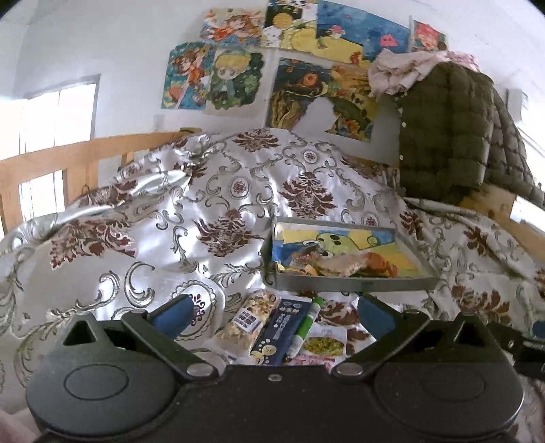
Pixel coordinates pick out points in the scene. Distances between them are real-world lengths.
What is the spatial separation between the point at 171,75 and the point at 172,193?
939 millimetres

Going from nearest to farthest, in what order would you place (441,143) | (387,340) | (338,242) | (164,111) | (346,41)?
(387,340) → (338,242) → (441,143) → (346,41) → (164,111)

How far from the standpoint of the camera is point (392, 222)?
0.727 meters

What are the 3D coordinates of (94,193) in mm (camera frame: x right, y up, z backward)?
(-409, 94, -463)

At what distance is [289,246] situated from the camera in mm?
588

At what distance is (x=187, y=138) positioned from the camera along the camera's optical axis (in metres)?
0.861

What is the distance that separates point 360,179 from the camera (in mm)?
807

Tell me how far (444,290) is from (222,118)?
1.153 m

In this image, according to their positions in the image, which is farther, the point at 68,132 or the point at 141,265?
the point at 68,132

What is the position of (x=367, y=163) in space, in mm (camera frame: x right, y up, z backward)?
(436, 341, -1133)

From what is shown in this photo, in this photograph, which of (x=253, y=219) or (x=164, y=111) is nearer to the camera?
(x=253, y=219)

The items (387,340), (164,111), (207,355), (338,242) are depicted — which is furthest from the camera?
(164,111)

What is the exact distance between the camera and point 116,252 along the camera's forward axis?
287mm

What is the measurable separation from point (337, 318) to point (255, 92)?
110.2 centimetres

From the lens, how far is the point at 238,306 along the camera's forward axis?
347mm

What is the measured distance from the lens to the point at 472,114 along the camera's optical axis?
1.986 ft

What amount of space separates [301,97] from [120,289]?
1.151 metres

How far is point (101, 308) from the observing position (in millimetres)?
224

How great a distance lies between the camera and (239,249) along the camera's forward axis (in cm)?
48.5

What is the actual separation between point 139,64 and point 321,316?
1.467 metres

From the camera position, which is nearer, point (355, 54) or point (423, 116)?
point (423, 116)

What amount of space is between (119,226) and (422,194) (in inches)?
37.77

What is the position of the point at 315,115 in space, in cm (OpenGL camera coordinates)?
(19.2, 58.0, -112.9)
